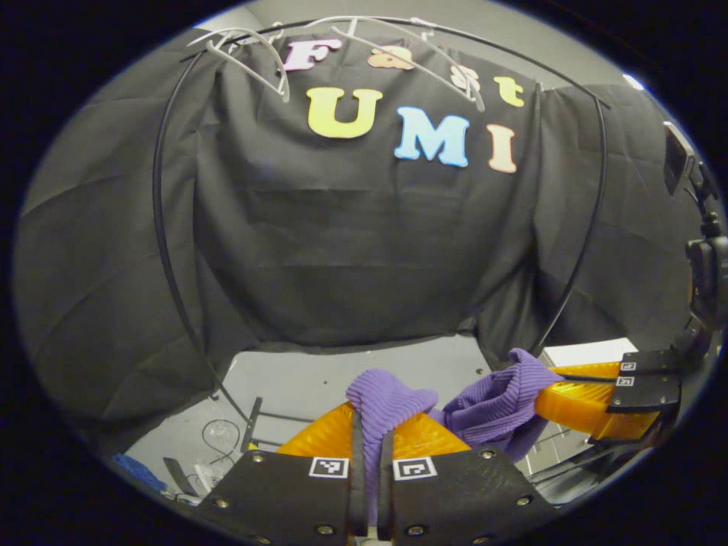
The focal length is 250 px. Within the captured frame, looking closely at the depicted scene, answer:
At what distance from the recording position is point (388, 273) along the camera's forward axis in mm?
1027

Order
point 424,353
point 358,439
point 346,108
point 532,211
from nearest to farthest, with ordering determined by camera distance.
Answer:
point 358,439 → point 346,108 → point 532,211 → point 424,353

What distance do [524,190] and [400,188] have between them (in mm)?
597

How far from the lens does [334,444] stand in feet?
0.25

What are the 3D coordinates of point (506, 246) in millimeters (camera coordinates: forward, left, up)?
(983, -664, 140)

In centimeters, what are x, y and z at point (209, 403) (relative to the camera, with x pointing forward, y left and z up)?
(72.7, 65.3, -62.0)

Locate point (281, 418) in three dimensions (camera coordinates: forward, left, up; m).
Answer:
(0.780, 0.336, -0.669)

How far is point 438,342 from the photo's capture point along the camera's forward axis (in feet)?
4.29

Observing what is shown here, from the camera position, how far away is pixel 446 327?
4.103ft

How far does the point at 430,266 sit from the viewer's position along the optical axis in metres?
1.02

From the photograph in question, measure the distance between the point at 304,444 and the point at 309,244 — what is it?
0.90 m

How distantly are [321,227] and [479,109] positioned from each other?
2.939 feet

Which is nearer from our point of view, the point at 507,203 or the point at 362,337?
the point at 507,203

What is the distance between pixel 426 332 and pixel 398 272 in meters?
0.48

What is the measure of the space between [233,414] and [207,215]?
0.92 m

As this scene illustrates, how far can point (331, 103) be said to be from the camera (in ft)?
2.21

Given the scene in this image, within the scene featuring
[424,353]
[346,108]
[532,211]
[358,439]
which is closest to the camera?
[358,439]

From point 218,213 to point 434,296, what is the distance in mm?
1032

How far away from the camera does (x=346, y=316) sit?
3.766 feet

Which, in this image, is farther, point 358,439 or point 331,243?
point 331,243

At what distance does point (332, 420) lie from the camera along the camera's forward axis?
0.10m

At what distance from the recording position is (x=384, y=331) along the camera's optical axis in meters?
1.23

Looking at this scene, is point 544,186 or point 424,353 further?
point 424,353
